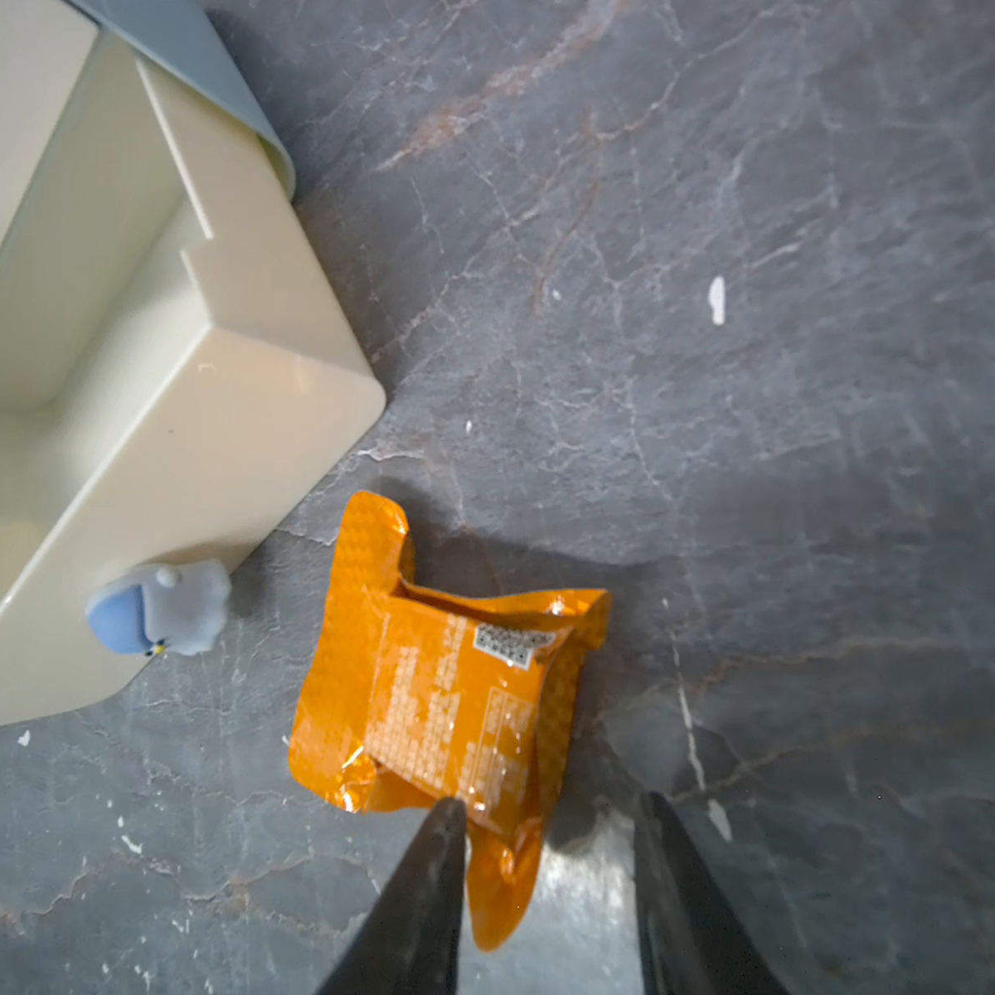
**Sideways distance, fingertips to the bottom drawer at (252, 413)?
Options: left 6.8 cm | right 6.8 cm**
left 6.8 cm

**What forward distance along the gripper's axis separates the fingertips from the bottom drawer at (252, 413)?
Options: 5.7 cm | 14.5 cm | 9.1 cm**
5.7 cm

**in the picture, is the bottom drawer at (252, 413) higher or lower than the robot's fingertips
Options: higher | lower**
higher

